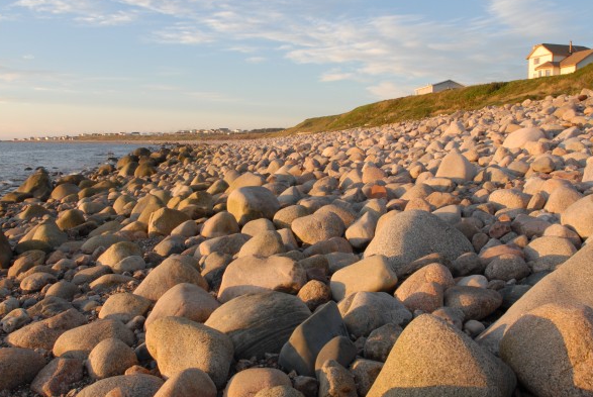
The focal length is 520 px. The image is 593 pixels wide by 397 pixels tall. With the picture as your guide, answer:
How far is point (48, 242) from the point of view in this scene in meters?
6.76

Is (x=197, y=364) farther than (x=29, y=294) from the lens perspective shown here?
No

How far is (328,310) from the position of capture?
2.99m

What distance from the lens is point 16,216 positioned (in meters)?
10.7

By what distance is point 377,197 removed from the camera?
6.53 m

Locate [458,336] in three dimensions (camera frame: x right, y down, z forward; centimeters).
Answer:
(70, 60, 232)

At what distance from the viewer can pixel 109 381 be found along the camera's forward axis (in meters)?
2.77

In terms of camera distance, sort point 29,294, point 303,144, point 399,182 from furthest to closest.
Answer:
point 303,144, point 399,182, point 29,294

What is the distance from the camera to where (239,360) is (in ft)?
9.84

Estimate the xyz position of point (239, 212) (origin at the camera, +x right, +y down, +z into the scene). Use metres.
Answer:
(-0.70, 0.17, 6.41)

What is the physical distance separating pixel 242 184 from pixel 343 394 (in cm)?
623

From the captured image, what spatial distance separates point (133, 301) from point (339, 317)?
5.92ft

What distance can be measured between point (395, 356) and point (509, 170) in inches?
206

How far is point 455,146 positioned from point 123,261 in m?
6.87

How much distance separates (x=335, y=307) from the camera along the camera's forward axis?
302 cm

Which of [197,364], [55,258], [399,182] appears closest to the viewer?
[197,364]

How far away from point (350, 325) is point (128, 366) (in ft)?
4.34

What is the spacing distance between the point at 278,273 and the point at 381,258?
78 centimetres

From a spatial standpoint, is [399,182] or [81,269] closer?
[81,269]

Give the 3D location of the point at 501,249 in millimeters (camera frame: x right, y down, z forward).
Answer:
(1479, 362, 3830)

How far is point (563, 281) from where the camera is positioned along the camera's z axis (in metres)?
2.92

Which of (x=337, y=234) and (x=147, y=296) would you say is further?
(x=337, y=234)

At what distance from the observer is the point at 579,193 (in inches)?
191
